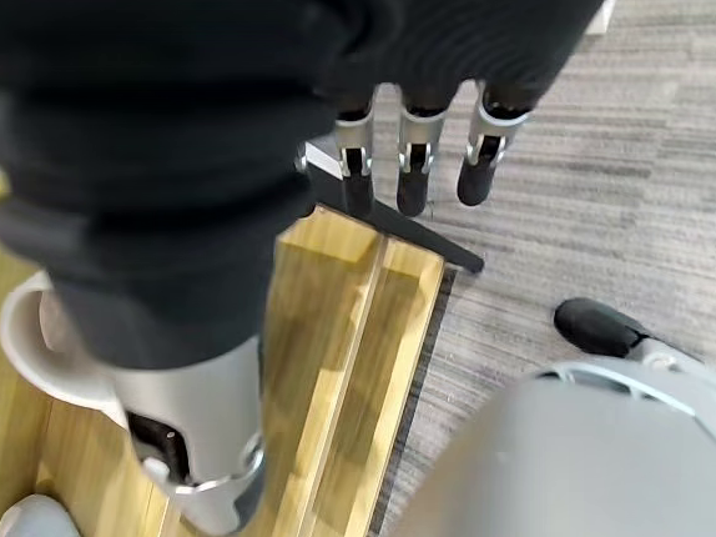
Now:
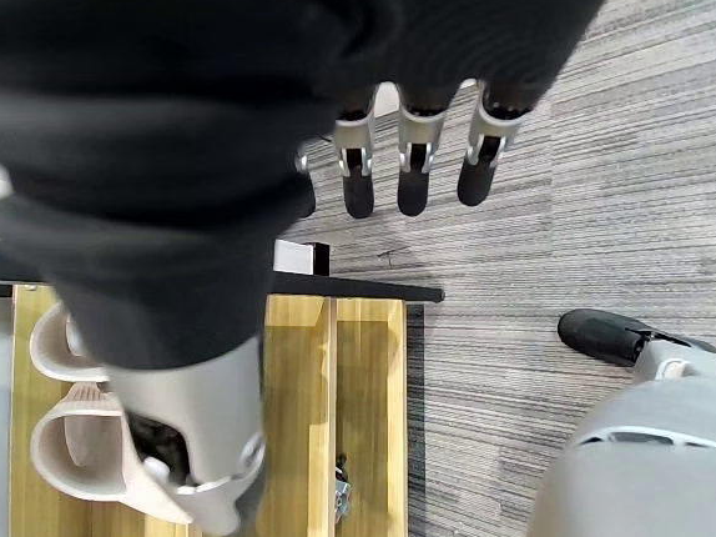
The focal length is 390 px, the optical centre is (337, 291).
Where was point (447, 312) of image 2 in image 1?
[480, 286]
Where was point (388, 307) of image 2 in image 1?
[425, 262]
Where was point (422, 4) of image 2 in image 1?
on the gripper
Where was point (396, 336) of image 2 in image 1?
[425, 296]
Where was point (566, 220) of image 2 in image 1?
[652, 224]
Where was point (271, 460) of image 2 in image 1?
[270, 394]
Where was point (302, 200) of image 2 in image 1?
on the gripper
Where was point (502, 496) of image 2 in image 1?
hidden
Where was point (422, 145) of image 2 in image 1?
on the gripper
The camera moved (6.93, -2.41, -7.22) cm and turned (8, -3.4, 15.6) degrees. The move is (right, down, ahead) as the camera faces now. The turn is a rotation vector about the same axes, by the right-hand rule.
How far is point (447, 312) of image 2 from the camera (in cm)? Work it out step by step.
Same point in image 1: (480, 286)
Lens distortion: small
With the camera's turn undone = (480, 286) rotated by (-8, 3.4, -15.6) degrees = (507, 298)
Parallax in x = 507 − 447 = 60 px
Pixels from centre = 507 − 337 = 170 px
Depth = (focal length × move right − pixels from centre × move ahead) / parallax = (390 × 6.93 − 170 × (-7.22)) / 60 = (2702.7 − (-1227.4)) / 60 = 3930.1 / 60 = 65.5 cm
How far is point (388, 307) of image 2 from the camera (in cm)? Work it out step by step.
Same point in image 1: (425, 262)
Lens distortion: small
With the camera's turn undone = (425, 262) rotated by (-8, 3.4, -15.6) degrees = (445, 290)
Parallax in x = 445 − 388 = 57 px
Pixels from centre = 445 − 337 = 108 px
Depth = (focal length × move right − pixels from centre × move ahead) / parallax = (390 × 6.93 − 108 × (-7.22)) / 57 = (2702.7 − (-779.76)) / 57 = 3482.46 / 57 = 61.1 cm
